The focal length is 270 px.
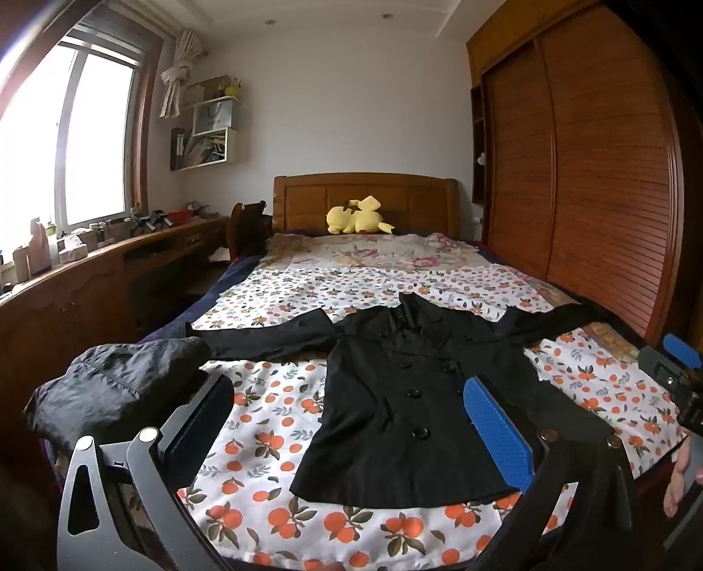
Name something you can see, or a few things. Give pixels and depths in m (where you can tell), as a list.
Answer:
- window (88, 141)
- black double-breasted coat (396, 396): 0.404 m
- folded dark garment (123, 386): 0.285 m
- orange-print bedsheet (264, 438): 0.311 m
- cluttered desk (88, 262)

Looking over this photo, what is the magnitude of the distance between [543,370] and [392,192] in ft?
5.707

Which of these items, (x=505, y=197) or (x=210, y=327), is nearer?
(x=210, y=327)

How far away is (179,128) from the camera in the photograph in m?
1.578

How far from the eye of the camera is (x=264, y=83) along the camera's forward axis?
1724 mm

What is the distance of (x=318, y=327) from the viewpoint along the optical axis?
2.029 feet

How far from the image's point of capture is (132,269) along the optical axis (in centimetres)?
95.4

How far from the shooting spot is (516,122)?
50.26 inches

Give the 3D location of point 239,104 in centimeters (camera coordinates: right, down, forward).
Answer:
(-93.3, -165.2, 177.0)

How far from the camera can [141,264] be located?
1.020 meters

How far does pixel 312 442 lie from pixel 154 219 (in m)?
1.682

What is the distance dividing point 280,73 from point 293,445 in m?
2.573

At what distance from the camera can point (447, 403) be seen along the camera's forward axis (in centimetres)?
37.1

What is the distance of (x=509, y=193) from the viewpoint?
5.092 ft

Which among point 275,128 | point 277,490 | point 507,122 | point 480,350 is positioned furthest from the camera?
point 275,128

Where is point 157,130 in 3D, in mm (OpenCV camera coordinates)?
(-1422, -1247, 1378)

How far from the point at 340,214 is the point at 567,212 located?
1418 millimetres

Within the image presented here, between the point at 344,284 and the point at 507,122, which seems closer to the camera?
the point at 344,284
